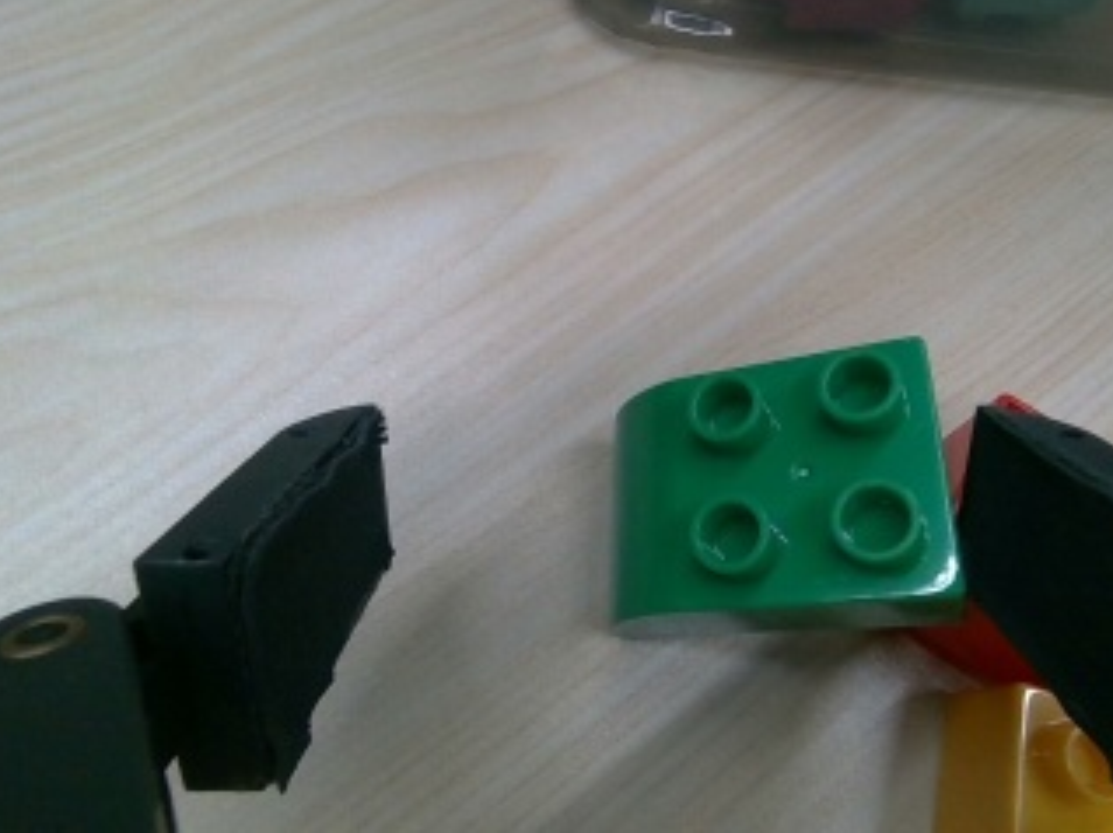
Question: Planning a pinch grasp on the green four-stud brick @ 782,502: how wide is it? Tell me briefly.
Answer: 1.7in wide.

Question: Q: distance between the red brick @ 974,645 and the green four-stud brick @ 782,502? Tell me briefly.
Answer: Close to 1.5in.

Question: Estimate the camera's range to the green four-stud brick @ 782,502. Tell me briefly.
Answer: Its depth is about 4.0in.

Question: Estimate how far from the lens the red brick @ 974,645 is. Tell me briefly.
Answer: Close to 4.3in.

